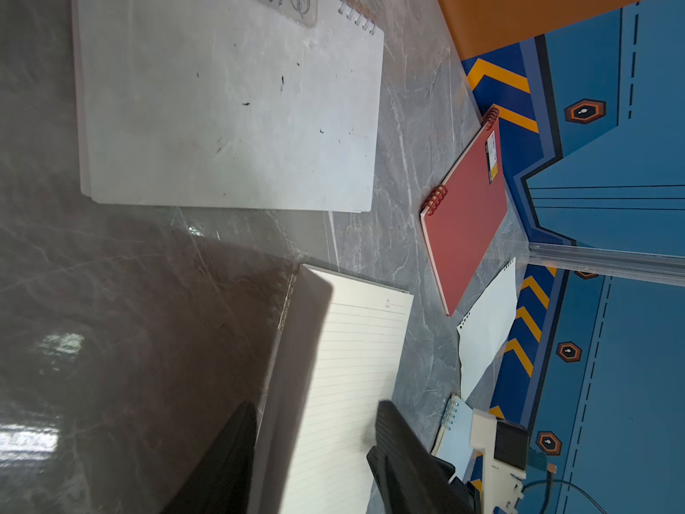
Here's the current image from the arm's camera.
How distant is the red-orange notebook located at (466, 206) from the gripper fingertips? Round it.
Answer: 42 centimetres.
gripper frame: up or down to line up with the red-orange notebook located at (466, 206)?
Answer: Down.
